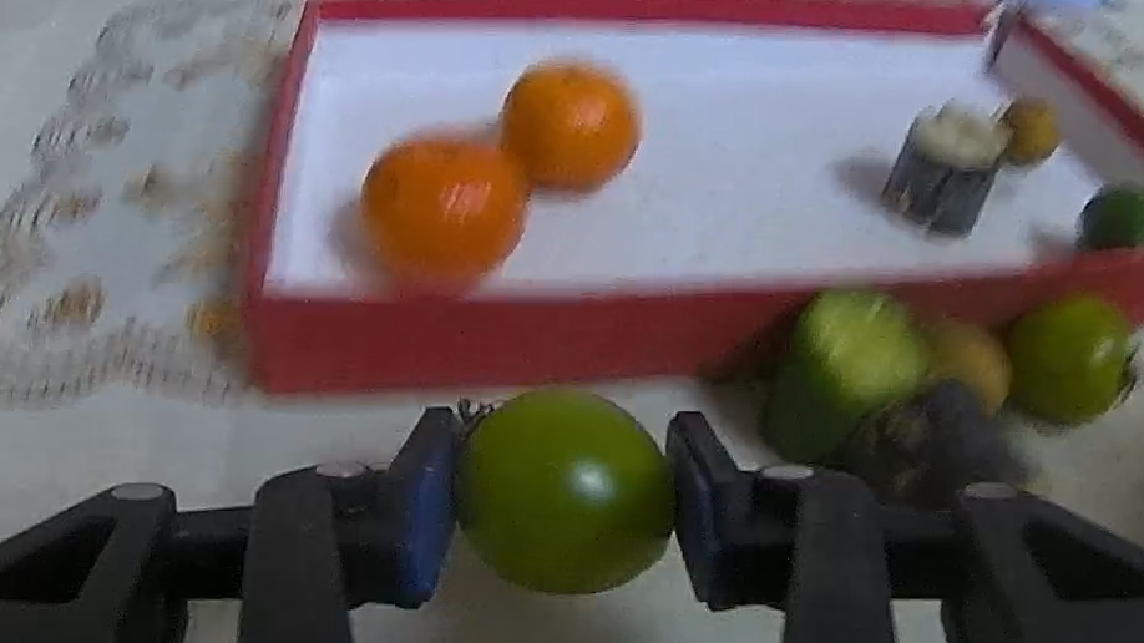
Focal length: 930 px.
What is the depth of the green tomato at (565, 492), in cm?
13.6
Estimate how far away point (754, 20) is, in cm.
37.9
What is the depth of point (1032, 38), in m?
0.382
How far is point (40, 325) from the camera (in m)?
0.222
